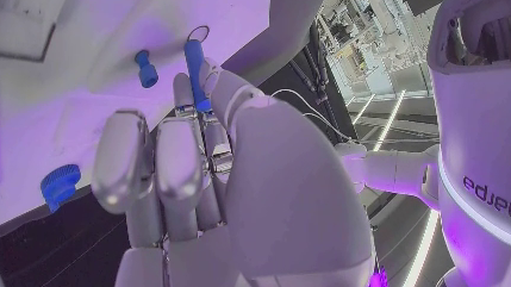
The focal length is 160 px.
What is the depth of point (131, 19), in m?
0.071
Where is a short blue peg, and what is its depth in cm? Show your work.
Pixel: (145, 68)
Edges: (142, 50), (151, 86)
Span in the image = √((151 - 142)² + (86 - 50)²) = 37 px
True span ≈ 2.4 cm
Distance = focal length · true span / span in the image = 160 · 2.4 / 37 = 10.4 cm
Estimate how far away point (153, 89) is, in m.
0.149
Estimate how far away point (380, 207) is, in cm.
270.4
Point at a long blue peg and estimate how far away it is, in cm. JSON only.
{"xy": [194, 74], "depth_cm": 12.5}
